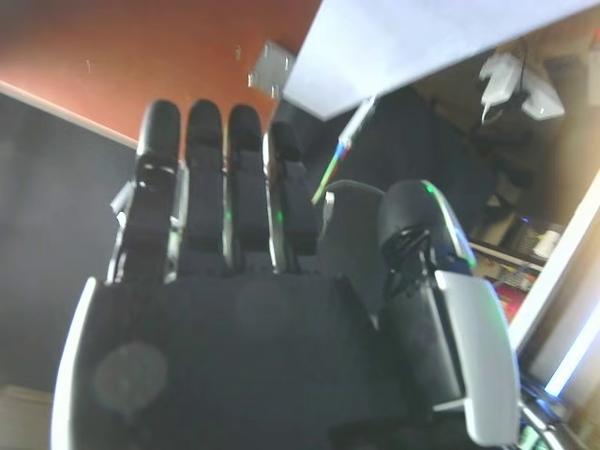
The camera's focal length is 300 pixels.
which of the surface at (349, 93) and the surface at (364, 12) does the camera see from farther away

the surface at (349, 93)

The surface at (433, 34) and the surface at (40, 197): which one is nearer to the camera?

the surface at (433, 34)

Can you tell how far the surface at (388, 42) is from the camera?

about 31.5 cm

Looking at this photo, what's the depth of the surface at (355, 85)?

about 42.5 cm

Give me the depth of the surface at (345, 62).

about 38.7 cm

Calculate the distance from the surface at (388, 42) to the surface at (345, 62).

about 8.4 cm

